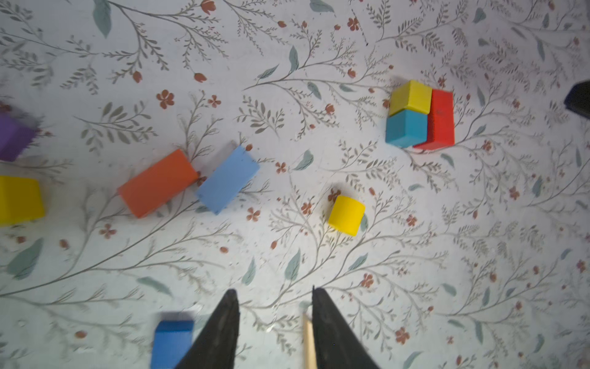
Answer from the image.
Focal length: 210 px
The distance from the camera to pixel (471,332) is 26cm.
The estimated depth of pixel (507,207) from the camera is 29cm.
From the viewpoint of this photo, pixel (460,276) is 26cm away.
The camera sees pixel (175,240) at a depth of 19cm.
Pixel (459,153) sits 28cm from the camera.
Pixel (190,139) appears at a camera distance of 20cm.
